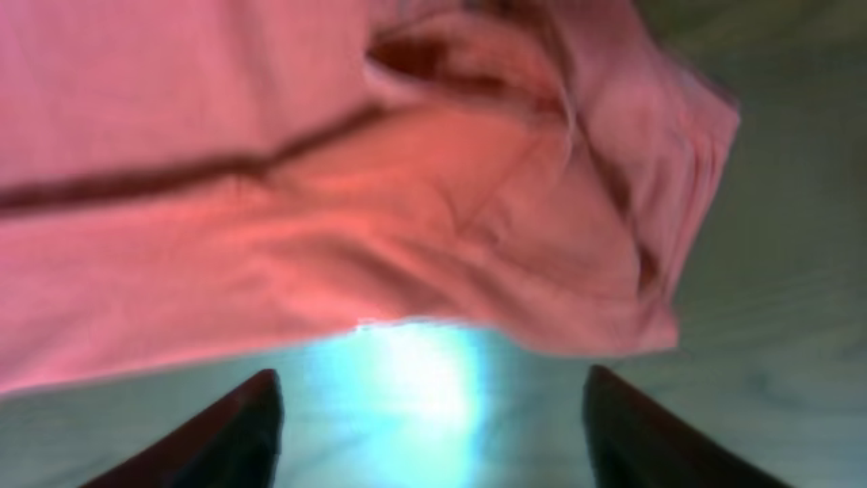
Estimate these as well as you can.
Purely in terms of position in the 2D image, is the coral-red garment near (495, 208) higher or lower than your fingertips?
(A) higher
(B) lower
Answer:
A
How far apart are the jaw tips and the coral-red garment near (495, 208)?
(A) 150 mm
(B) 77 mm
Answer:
A
